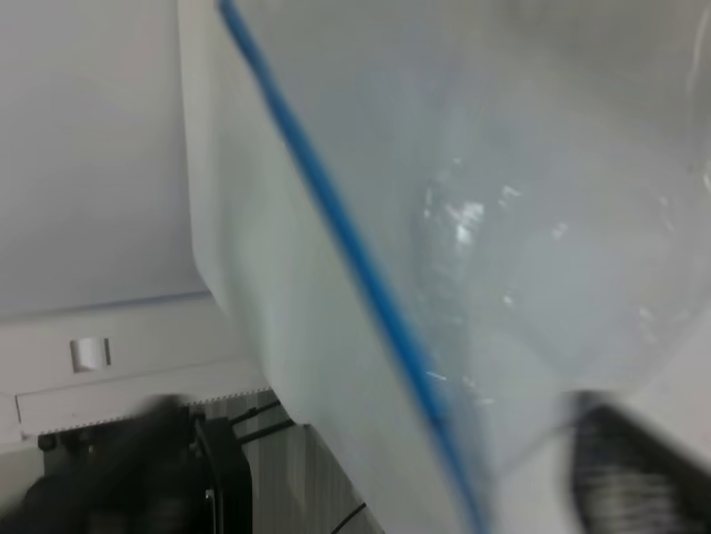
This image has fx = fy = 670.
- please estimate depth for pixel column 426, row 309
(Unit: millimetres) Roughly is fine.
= 341
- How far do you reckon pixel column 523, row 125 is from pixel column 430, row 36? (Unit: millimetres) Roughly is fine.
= 82
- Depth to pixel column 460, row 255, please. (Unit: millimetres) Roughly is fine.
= 305
